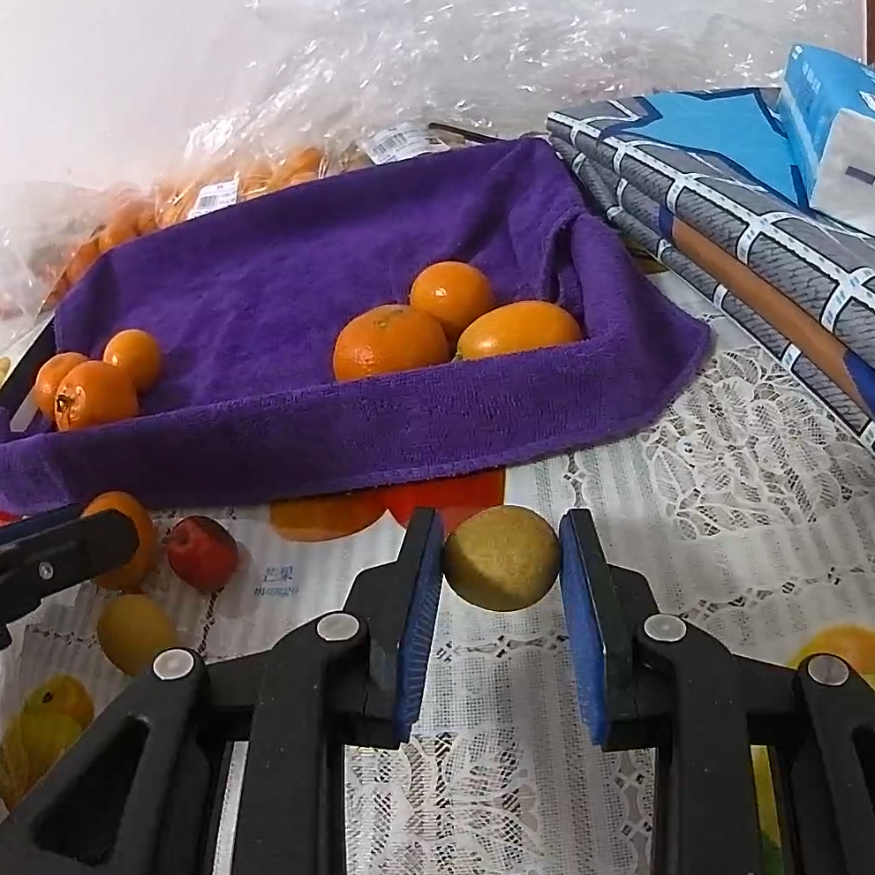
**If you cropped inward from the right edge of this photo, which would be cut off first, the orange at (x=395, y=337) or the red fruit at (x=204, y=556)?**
the orange

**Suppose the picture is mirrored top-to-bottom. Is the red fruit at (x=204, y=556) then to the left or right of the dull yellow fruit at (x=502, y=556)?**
left

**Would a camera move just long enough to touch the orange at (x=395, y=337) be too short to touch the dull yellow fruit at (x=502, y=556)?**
no

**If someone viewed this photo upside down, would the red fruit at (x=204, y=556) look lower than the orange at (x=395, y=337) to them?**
no

